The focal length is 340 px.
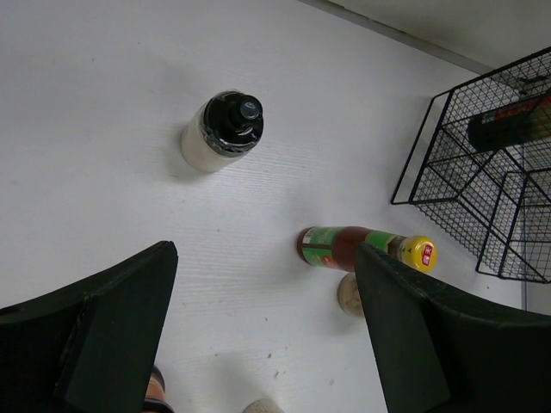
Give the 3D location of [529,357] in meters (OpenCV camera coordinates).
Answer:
(0.038, 0.022, 0.051)

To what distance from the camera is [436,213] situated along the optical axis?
56.2 cm

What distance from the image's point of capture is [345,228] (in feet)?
1.26

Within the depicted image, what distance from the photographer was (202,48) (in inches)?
16.09

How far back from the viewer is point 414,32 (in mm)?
582

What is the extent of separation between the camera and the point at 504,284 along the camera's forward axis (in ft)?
2.15

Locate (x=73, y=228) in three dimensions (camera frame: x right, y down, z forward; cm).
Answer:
(-20.8, 1.7, 33.9)

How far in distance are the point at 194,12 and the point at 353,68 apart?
0.798 feet

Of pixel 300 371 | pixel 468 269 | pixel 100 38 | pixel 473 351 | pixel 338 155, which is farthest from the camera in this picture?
pixel 468 269

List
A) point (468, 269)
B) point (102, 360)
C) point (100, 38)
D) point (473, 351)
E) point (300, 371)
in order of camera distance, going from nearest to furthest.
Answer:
1. point (473, 351)
2. point (102, 360)
3. point (100, 38)
4. point (300, 371)
5. point (468, 269)

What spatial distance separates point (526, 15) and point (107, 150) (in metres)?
0.66

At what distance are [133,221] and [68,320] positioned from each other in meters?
0.31

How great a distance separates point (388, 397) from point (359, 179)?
42.3 cm

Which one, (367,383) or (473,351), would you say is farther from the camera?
(367,383)

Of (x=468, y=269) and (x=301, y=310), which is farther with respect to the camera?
(x=468, y=269)

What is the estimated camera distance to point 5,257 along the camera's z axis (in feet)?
1.03

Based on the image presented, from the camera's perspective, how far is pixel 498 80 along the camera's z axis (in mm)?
688

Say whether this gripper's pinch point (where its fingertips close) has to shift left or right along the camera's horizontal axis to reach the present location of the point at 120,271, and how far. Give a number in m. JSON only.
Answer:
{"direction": "left", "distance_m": 0.043}

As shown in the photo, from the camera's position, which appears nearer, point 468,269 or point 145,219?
point 145,219

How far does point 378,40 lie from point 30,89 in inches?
19.03

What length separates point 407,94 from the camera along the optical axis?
56.2cm

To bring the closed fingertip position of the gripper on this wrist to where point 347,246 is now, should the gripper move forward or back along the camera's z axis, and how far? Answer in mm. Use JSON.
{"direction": "forward", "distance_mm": 209}

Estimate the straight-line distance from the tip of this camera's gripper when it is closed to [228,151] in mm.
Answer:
181

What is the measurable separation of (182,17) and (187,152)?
0.556 feet

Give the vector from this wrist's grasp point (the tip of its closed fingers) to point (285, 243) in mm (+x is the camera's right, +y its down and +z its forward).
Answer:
(16, 26, 296)

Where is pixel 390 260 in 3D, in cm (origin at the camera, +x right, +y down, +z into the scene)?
(3.9, 1.7, 11.7)

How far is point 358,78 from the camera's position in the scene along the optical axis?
0.52 metres
